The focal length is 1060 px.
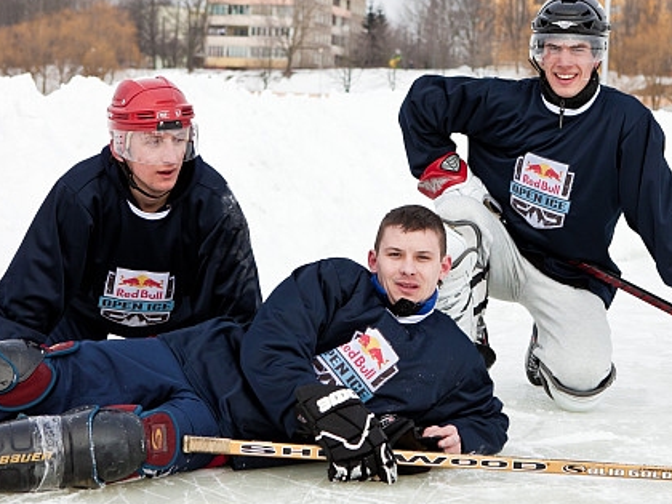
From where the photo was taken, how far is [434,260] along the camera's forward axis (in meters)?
2.44

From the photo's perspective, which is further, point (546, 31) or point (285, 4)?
point (285, 4)

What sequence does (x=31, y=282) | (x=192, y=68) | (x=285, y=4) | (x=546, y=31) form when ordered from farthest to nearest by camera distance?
1. (x=285, y=4)
2. (x=192, y=68)
3. (x=546, y=31)
4. (x=31, y=282)

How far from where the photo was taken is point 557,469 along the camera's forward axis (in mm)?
2332

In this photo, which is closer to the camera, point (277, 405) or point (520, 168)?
point (277, 405)

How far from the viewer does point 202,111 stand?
6222 millimetres

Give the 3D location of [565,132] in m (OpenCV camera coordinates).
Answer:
(0.71, -0.37, 3.24)

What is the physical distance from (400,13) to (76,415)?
133ft

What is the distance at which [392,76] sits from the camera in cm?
2975

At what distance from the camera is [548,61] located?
10.6 ft

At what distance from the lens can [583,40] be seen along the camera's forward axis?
3.15 metres

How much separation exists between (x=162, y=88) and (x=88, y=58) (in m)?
27.7

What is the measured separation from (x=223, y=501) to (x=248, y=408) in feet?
0.86

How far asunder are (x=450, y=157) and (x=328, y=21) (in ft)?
170

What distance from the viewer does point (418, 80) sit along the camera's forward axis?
3.49 m

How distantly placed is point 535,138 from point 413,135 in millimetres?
411

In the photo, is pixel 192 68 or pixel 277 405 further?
pixel 192 68

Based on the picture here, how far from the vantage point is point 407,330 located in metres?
2.48

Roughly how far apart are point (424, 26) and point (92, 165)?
3604cm

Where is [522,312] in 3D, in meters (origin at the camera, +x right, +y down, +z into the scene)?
(0.86, 0.28, 4.86)

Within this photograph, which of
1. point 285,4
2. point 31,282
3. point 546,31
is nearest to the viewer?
point 31,282

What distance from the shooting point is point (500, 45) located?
30443 mm

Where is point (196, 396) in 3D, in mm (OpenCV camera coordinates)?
(-321, 331, 2445)
